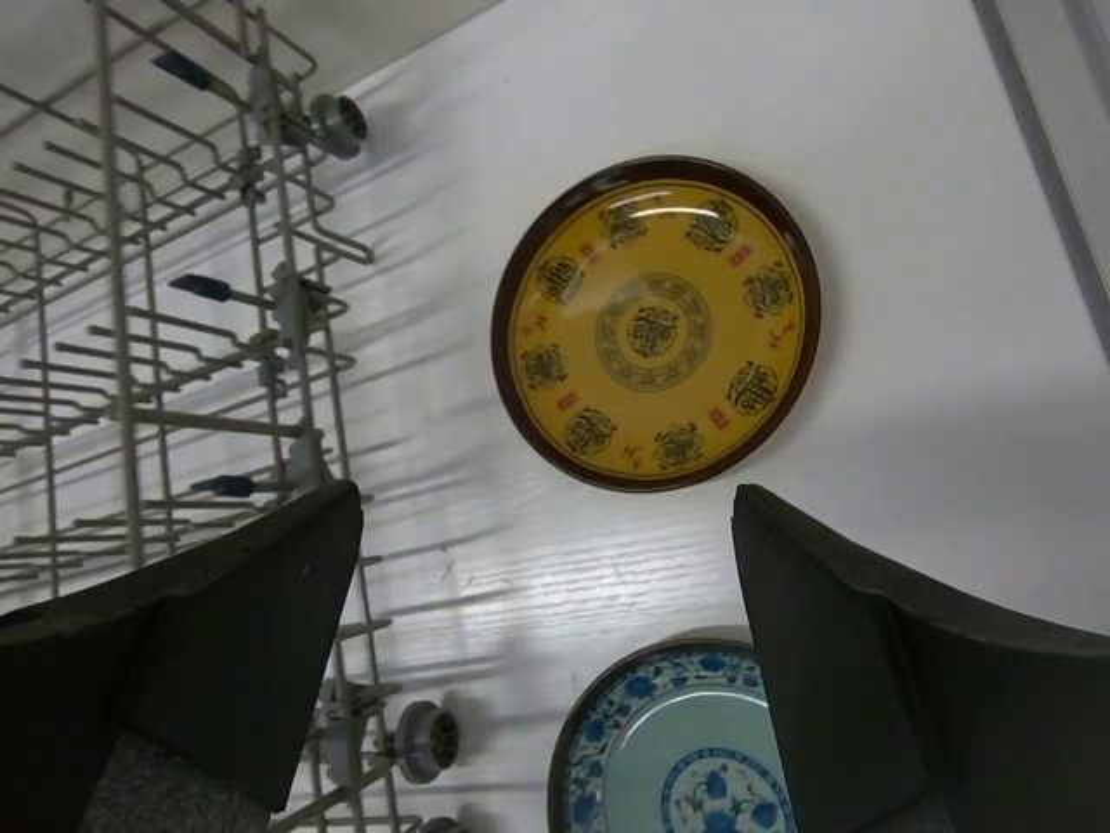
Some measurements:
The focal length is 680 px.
Can you confirm whether the yellow plate at [656, 311] is narrower than 0.08 m? (Y/N) Answer: N
Given that the yellow plate at [656, 311] won't move, must the dish rack at [163, 420] go left or right to reach it? Answer: Right
